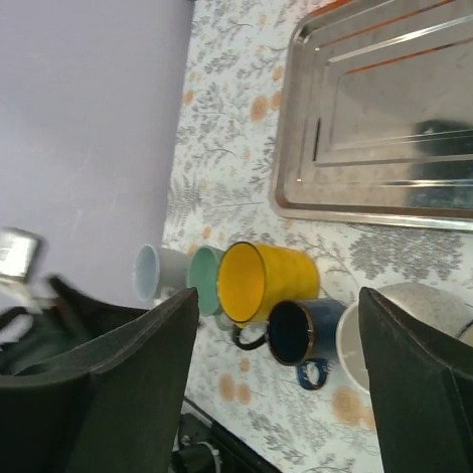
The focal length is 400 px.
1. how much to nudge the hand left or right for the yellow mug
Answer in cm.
Maybe 0.8 cm to the right.
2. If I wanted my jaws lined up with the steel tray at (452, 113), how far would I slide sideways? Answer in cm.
About 15.6 cm to the right, I think.
